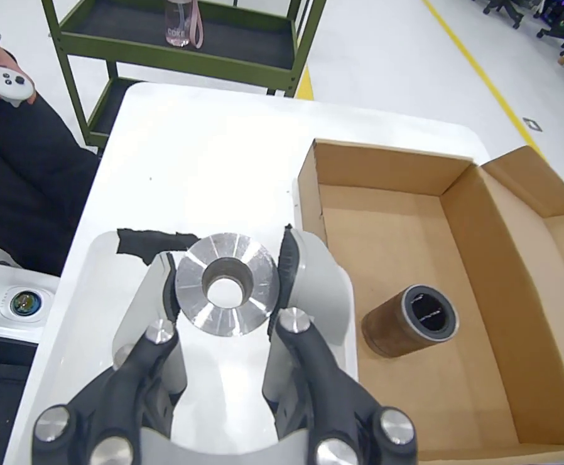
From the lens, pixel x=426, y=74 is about 2.0 m away.
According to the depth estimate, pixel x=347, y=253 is 0.4 m from the camera.
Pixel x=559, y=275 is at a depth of 0.4 m.
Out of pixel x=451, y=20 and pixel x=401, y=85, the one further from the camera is pixel x=451, y=20.
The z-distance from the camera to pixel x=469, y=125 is 1.8 m.
